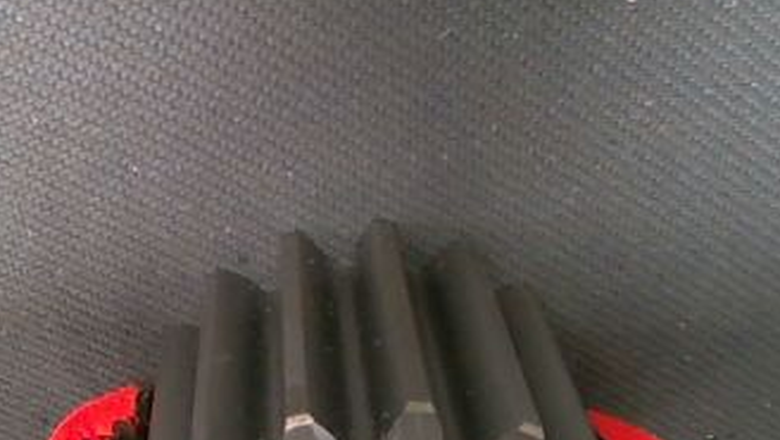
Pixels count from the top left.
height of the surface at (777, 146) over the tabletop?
Its height is 0 millimeters.
